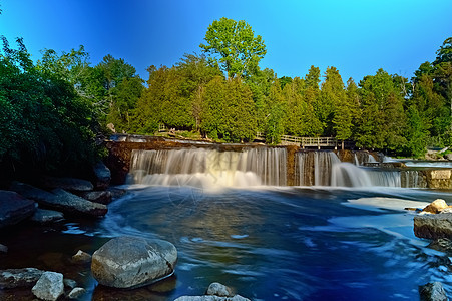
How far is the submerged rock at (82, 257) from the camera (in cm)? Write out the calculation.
Endpoints: (72, 256), (91, 256)
True span ≈ 38.1 cm
Span in pixels = 91 − 72 = 19 px
Focal length ≈ 300 px
Depth = focal length × true span / span in pixels = 300 × 38.1 / 19 = 601.6 cm
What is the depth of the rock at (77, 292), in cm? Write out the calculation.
Endpoints: (69, 298), (82, 287)
True span ≈ 26.3 cm
Span in pixels = √((82 − 69)² + (298 − 287)²) = 17 px
Depth = focal length × true span / span in pixels = 300 × 26.3 / 17 = 464.1 cm
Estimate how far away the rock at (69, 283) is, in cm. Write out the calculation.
Endpoints: (63, 281), (77, 285)
True span ≈ 22.7 cm
Span in pixels = √((77 − 63)² + (285 − 281)²) = 15 px
Depth = focal length × true span / span in pixels = 300 × 22.7 / 15 = 454.0 cm
